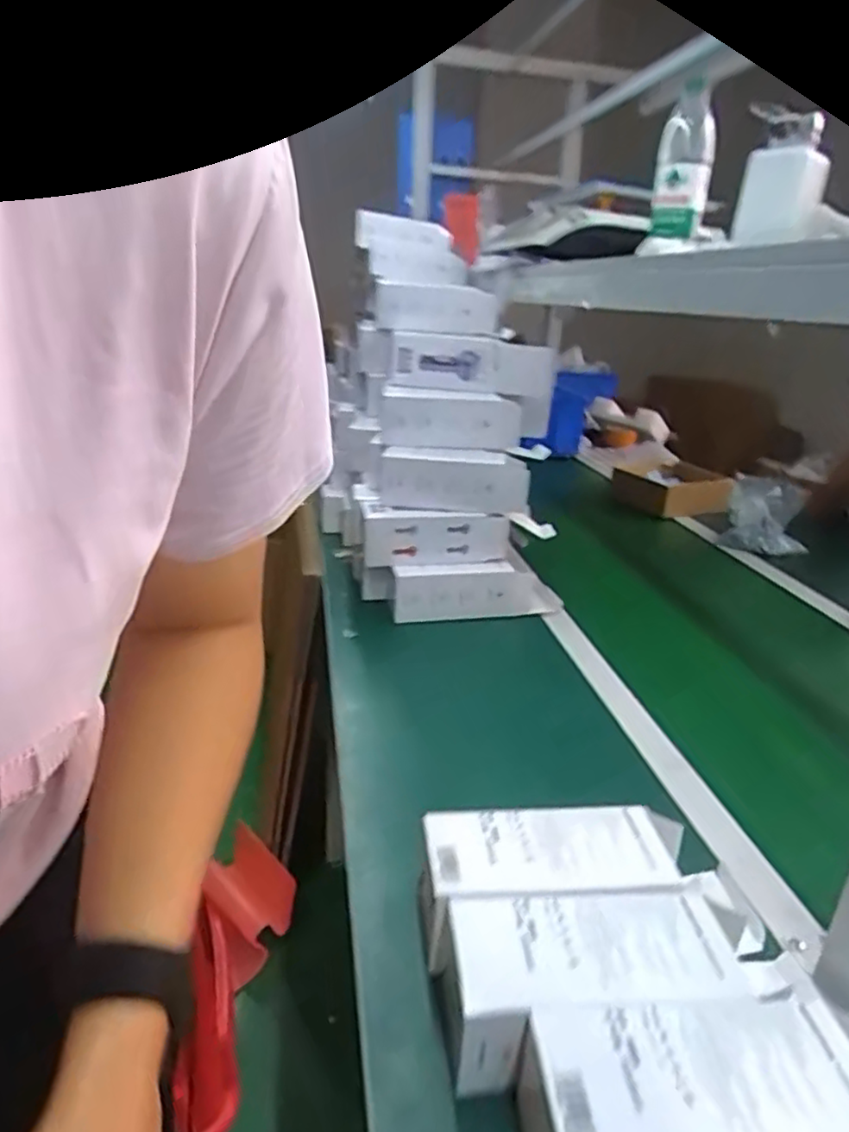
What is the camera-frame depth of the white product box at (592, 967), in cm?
41.4
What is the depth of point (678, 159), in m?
0.807
